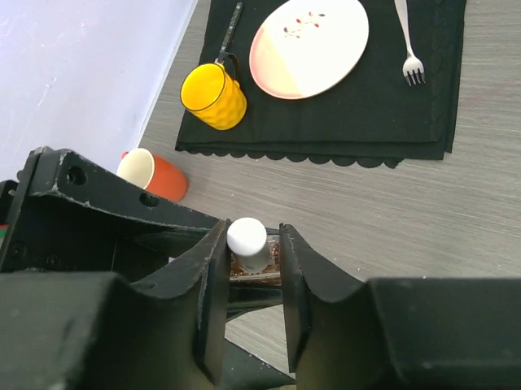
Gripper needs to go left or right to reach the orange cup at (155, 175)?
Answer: Left, that's it.
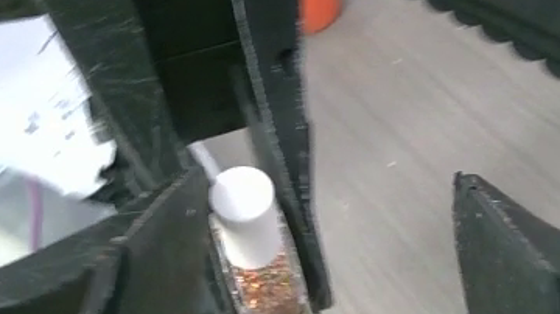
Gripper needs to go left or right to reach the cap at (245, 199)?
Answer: Left, that's it.
